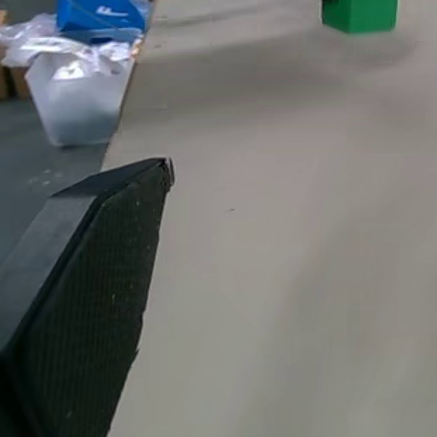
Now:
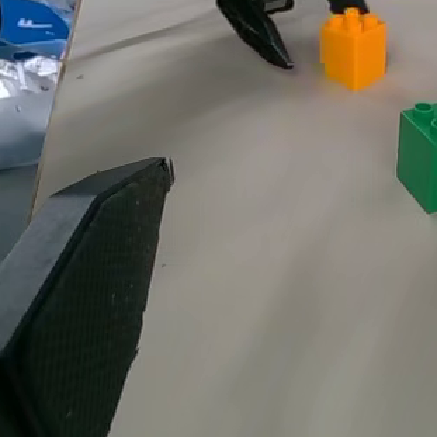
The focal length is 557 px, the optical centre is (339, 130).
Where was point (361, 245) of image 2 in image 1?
[414, 227]
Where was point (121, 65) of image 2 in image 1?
[192, 41]
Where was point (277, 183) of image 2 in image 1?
[334, 161]
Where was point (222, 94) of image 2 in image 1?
[286, 75]
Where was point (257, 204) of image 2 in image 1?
[313, 179]
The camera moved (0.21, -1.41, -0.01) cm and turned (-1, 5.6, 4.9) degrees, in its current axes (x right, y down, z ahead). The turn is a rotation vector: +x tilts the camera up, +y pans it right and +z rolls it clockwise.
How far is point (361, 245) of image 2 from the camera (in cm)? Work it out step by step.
Match in image 1: (414, 227)
Lens distortion: small
With the camera's turn undone = (414, 227) rotated by (1, -5.6, -4.9) degrees = (367, 212)
Parallax in y = 212 - 245 = -33 px
Pixels from centre = 212 - 130 = 82 px
Depth = (focal length * move down - pixels from centre * move ahead) / parallax = (557 * (-1.41) - 82 * (-0.01)) / (-33) = (-785.37 - (-0.82)) / (-33) = -784.55 / (-33) = 23.8 cm
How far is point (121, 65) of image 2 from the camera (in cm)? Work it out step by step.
Match in image 1: (192, 41)
Lens distortion: small
With the camera's turn undone = (192, 41) rotated by (1, -5.6, -4.9) degrees = (124, 44)
Parallax in y = 44 - 65 = -21 px
Pixels from centre = 44 - 130 = -86 px
Depth = (focal length * move down - pixels from centre * move ahead) / parallax = (557 * (-1.41) - (-86) * (-0.01)) / (-21) = (-785.37 - 0.86) / (-21) = -786.23 / (-21) = 37.4 cm
